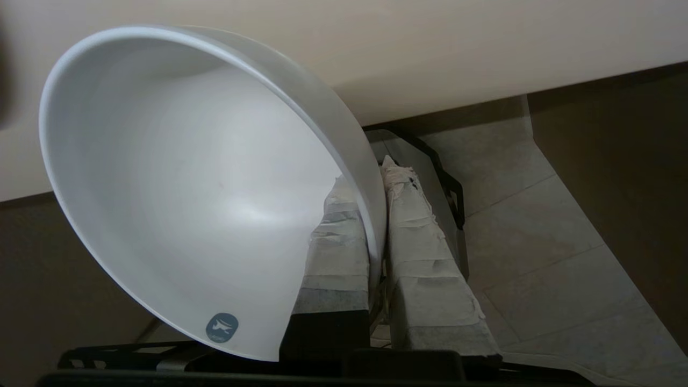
camera depth of the spot at 107,20	23 cm
depth of the spot at 626,213	48 cm
line length the spot at 626,213 to the spot at 657,136	17 cm
the spot at 661,110 camera range	33 cm
depth at the spot at 527,173	114 cm
the spot at 657,136 z-depth	36 cm
depth to the spot at 610,317	136 cm
the spot at 579,363 distance to camera	150 cm
